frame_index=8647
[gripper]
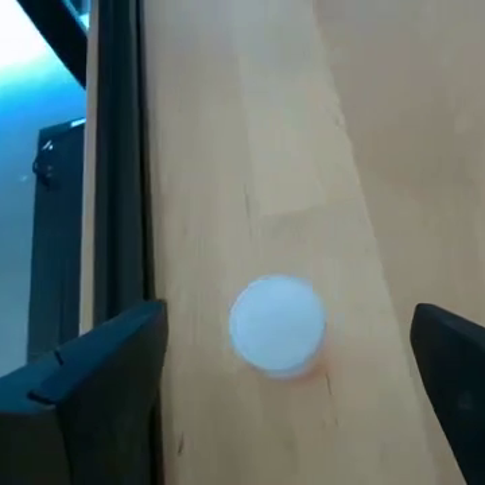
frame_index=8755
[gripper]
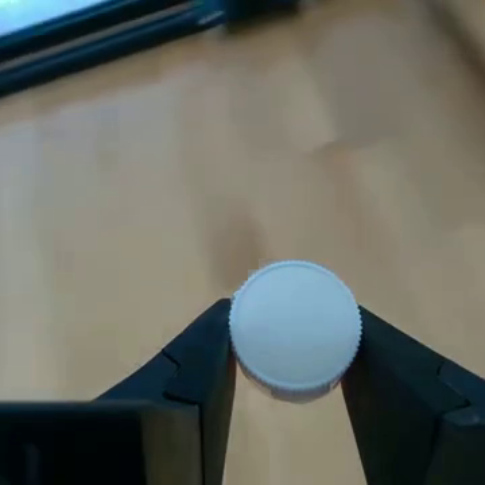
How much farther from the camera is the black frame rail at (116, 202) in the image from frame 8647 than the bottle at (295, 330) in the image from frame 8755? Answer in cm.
10.9 centimeters
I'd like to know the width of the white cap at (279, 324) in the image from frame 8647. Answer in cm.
2.6 centimeters
